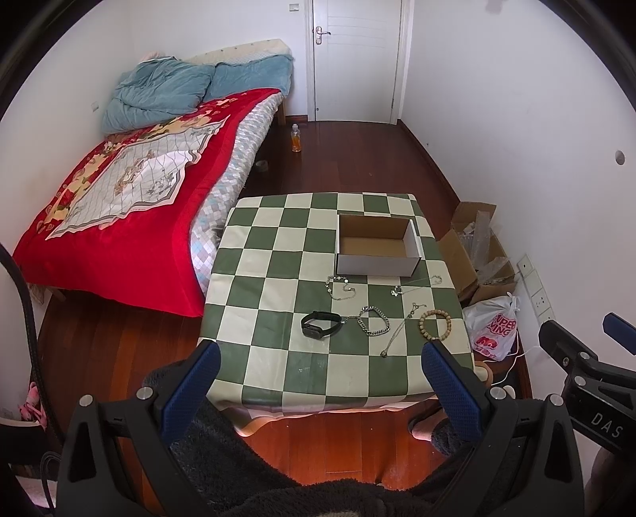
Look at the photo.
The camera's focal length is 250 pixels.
(1) How far into the scene is the open cardboard carton near x=473, y=247, counting from the camera? Answer in a sentence. If it isn't there, say "absent".
Solution: The depth at the open cardboard carton near x=473, y=247 is 972 millimeters.
(2) Give a pixel on a red blanket, and its distance along the optical axis in mm. If it isn't there, say "absent".
Solution: x=139, y=248, 558 millimeters
(3) How far off is the surface at x=307, y=432 from whoever took this picture? Answer in a sentence.
Solution: From the viewpoint of this photo, the surface at x=307, y=432 is 687 millimeters away.
(4) Point to a green-and-cream checkered table, then give the depth in mm. If it isn't there, say "absent".
Solution: x=278, y=358, 428 millimeters
(5) Find the empty white cardboard box and give the pixel. If it isn't there, say "absent".
Solution: x=378, y=247
